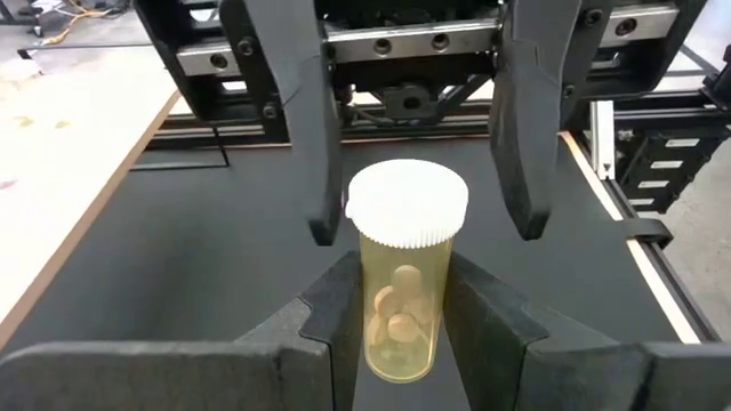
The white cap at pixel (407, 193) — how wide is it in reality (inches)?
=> 1.1 inches
